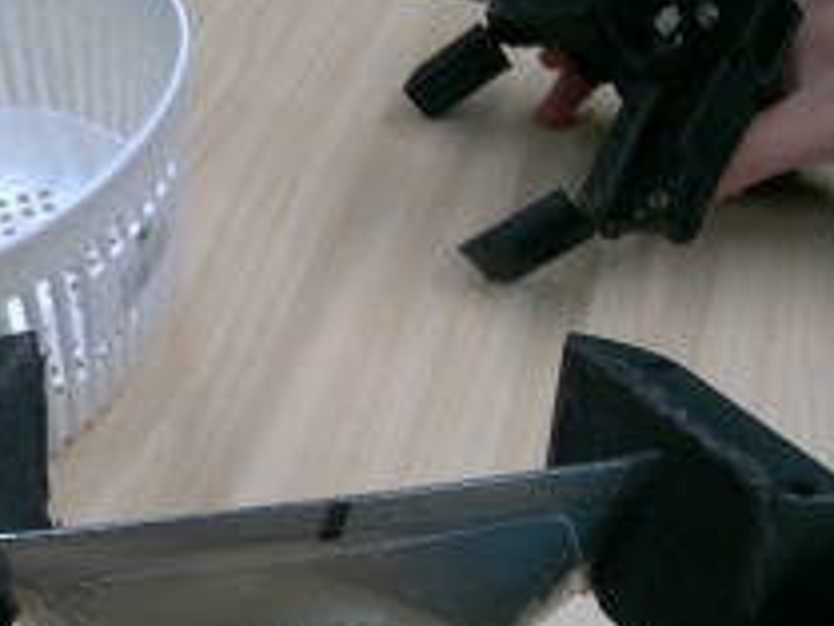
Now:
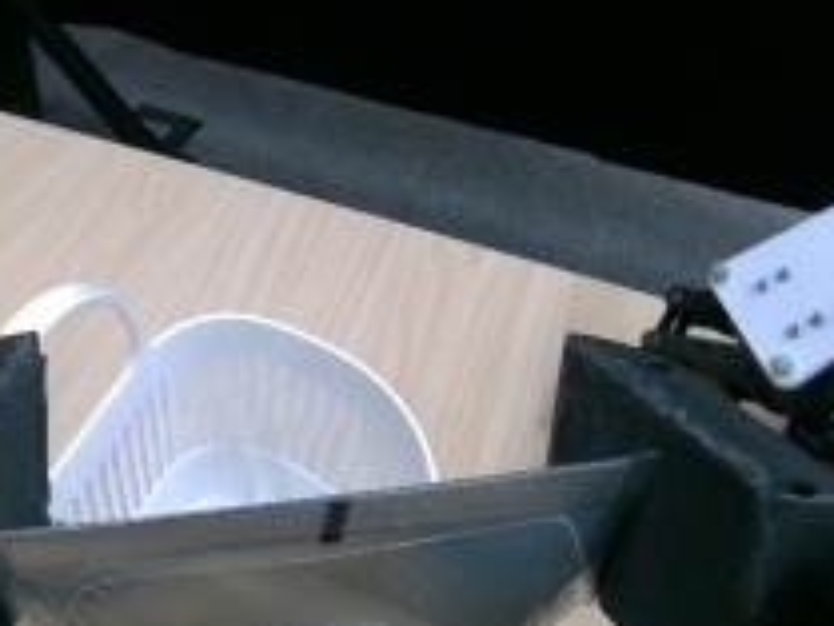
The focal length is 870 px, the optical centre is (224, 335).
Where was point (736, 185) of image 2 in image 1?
hidden
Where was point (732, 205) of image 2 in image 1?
hidden
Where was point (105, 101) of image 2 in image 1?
out of view
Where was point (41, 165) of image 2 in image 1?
out of view
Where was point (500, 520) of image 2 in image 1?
on the gripper
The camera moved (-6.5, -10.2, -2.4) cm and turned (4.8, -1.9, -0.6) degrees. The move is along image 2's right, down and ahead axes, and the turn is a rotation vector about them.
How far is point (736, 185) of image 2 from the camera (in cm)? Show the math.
In image 1: hidden, so can't triangulate
Depth ~ 133.2 cm
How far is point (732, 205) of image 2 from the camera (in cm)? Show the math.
In image 1: hidden, so can't triangulate
Depth ~ 153.7 cm
